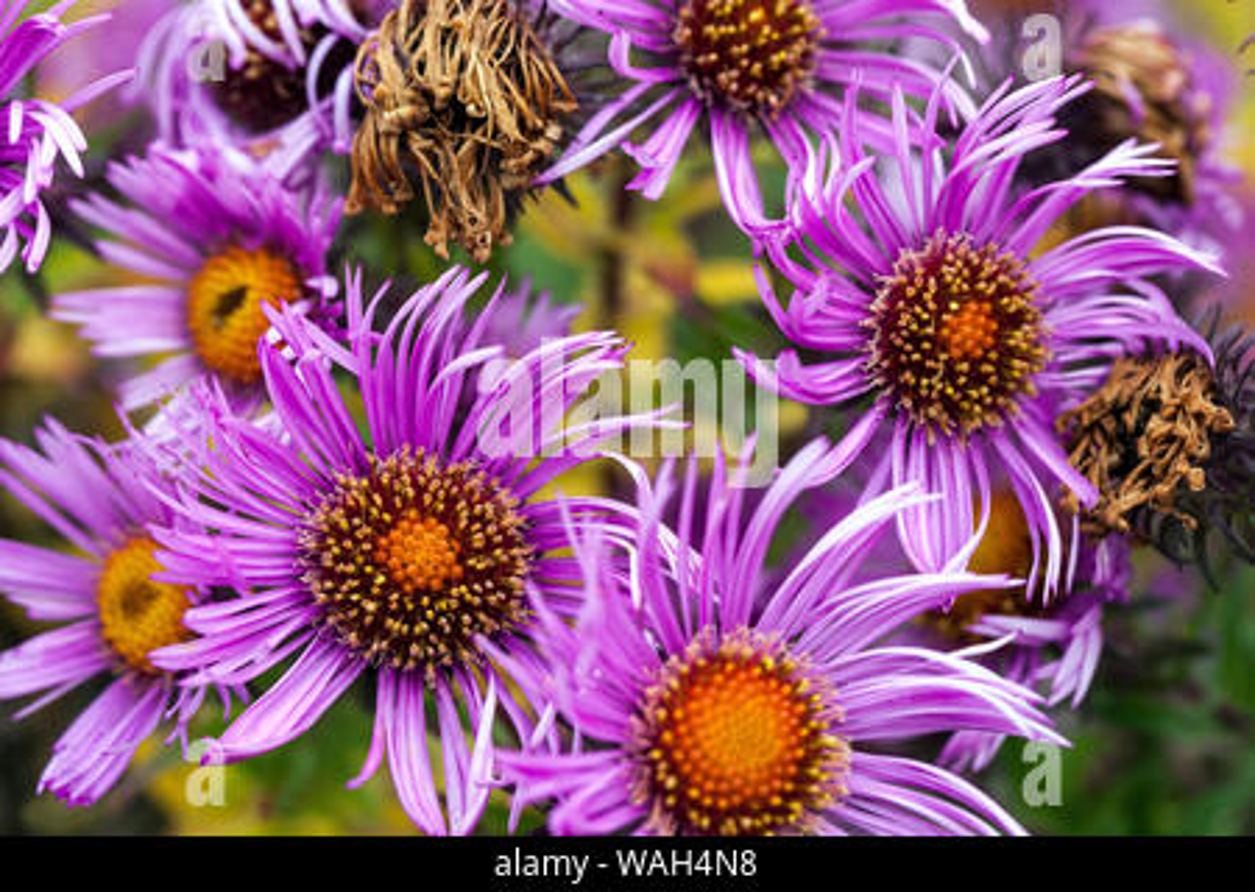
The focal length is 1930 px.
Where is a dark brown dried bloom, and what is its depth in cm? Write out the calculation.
Position in the image: (1147, 441)
Edges: (1097, 536), (1192, 352)
Size in the image = sqrt((1192 - 1097)**2 + (536 - 352)**2) = 207 px
True size ~ 1.5 cm
Depth = focal length * true size / size in the image = 1930 * 1.5 / 207 = 14.0 cm
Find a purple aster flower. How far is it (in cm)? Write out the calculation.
Position in the image: (389, 536)
Edges: (355, 781), (455, 268)
Size in the image = sqrt((455 - 355)**2 + (781 - 268)**2) = 523 px
True size ~ 3.6 cm
Depth = focal length * true size / size in the image = 1930 * 3.6 / 523 = 13.3 cm
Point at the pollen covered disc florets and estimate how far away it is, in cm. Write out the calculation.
Position in the image: (416, 561)
Edges: (299, 542), (525, 578)
Size in the image = sqrt((525 - 299)**2 + (578 - 542)**2) = 229 px
True size ~ 1.6 cm
Depth = focal length * true size / size in the image = 1930 * 1.6 / 229 = 13.5 cm
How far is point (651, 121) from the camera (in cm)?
14.5
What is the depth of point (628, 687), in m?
0.13
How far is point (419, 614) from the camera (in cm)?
13.3
